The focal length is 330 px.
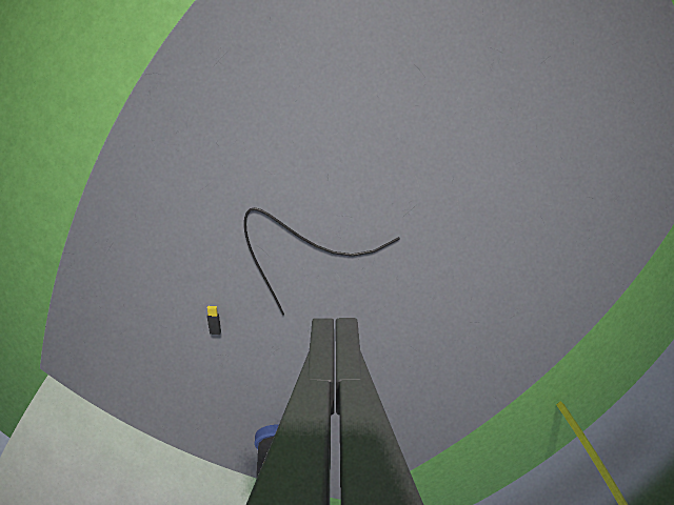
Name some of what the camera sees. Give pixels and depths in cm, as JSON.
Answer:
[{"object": "plug", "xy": [213, 321], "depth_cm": 37.7}]

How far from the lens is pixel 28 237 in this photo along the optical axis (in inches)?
46.81

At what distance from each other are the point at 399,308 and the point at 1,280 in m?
2.321

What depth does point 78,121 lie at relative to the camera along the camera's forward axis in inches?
39.92

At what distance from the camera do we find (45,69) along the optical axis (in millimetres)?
873

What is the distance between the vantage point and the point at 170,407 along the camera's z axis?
45.7 cm

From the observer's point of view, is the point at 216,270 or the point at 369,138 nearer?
the point at 369,138

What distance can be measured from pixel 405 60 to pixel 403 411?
0.517 meters

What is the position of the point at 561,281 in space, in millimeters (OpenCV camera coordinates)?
(346, 45, 422)

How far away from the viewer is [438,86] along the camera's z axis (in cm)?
29.1

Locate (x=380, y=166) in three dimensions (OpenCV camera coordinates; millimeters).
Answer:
(44, -87, 324)

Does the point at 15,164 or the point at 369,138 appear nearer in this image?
the point at 369,138

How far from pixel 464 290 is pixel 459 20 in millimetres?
324

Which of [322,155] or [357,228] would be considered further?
[357,228]

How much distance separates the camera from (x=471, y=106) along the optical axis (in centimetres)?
30.2

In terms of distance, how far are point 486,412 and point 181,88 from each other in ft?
2.335

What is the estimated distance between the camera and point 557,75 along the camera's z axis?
0.944 feet

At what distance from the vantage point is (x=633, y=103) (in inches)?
11.95
